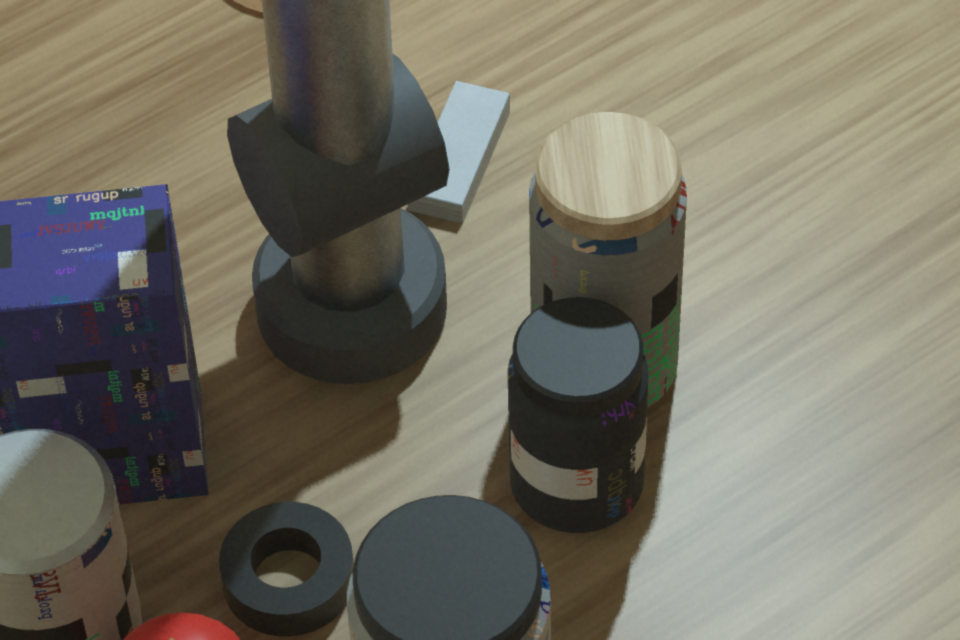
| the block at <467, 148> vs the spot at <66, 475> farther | The block at <467, 148> |
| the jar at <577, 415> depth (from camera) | 130 cm |
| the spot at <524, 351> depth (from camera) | 130 cm |
